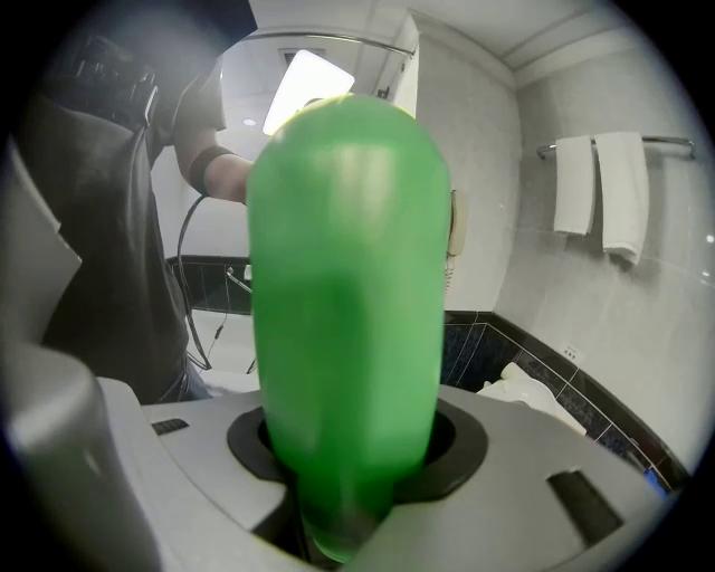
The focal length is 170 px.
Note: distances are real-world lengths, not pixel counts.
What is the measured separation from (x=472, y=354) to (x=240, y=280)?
1.672m

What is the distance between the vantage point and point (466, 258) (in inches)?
22.88

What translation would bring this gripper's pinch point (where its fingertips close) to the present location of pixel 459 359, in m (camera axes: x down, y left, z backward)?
(0.314, -0.533, -0.661)

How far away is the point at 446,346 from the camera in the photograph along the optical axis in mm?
714

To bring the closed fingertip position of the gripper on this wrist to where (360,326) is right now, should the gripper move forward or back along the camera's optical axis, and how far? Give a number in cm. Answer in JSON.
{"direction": "back", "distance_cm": 6.1}

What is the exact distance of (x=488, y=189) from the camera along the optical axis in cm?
50.4

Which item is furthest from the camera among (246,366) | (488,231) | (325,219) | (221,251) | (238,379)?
(221,251)

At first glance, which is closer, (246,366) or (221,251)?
(246,366)

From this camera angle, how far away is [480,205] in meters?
0.521

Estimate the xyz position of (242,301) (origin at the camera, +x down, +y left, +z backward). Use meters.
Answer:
(0.101, 0.970, -1.245)

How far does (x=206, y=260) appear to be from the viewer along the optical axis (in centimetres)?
107.8

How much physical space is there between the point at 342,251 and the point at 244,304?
5.093 ft

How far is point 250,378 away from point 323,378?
0.963 metres

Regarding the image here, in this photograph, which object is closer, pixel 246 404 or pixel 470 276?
pixel 246 404

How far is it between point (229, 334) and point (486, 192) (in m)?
1.728

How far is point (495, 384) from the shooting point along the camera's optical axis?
429mm

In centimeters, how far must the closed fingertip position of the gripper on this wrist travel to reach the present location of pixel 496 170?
86.1

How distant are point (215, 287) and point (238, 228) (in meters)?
0.542

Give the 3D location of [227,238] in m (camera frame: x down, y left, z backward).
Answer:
(-0.390, 1.015, -1.076)

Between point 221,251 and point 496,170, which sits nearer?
point 496,170

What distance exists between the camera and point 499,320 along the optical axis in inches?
25.57

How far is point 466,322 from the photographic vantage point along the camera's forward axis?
2.254ft

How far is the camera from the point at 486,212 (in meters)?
0.534

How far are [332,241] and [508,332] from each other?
897mm

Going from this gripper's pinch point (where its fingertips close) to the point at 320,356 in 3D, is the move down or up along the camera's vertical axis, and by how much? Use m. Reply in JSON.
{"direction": "up", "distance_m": 0.033}

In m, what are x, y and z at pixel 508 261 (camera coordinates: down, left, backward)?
(-0.124, -0.689, -0.619)

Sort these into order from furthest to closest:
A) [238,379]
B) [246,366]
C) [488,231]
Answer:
[246,366]
[238,379]
[488,231]
